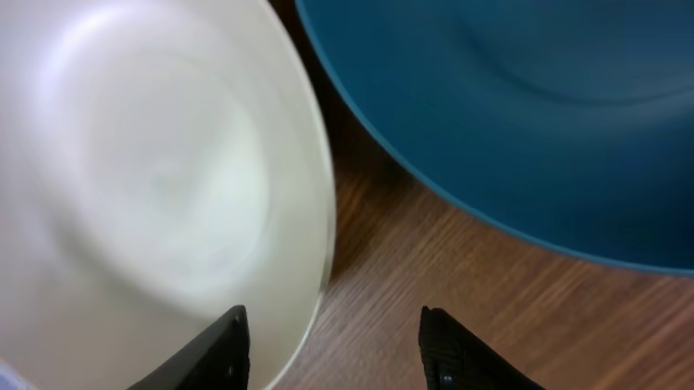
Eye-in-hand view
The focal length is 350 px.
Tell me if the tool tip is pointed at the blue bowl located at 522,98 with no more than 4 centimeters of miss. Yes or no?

no

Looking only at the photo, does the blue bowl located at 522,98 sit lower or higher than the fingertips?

higher

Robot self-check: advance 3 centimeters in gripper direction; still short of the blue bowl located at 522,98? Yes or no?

yes

